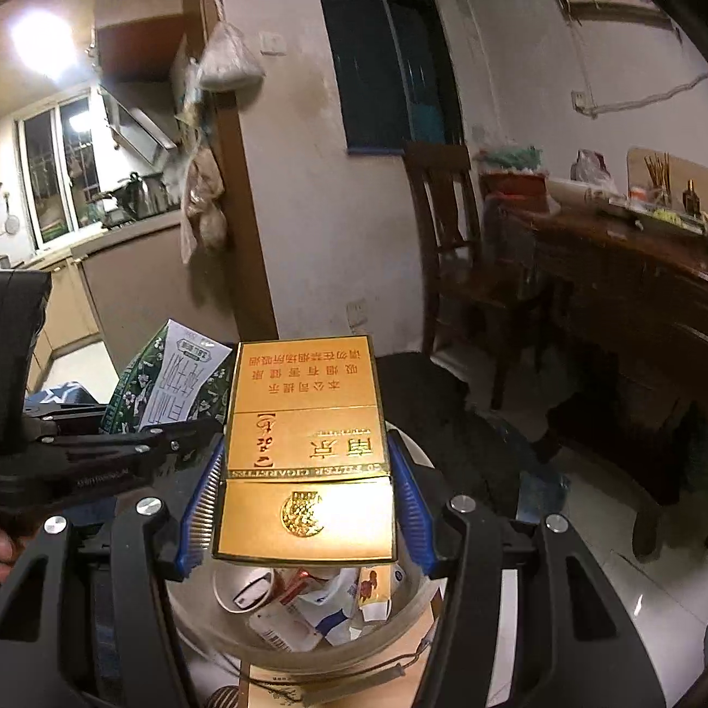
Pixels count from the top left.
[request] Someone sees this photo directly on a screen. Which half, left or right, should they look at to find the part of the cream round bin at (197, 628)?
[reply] left
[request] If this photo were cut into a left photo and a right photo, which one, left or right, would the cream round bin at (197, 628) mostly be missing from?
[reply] right
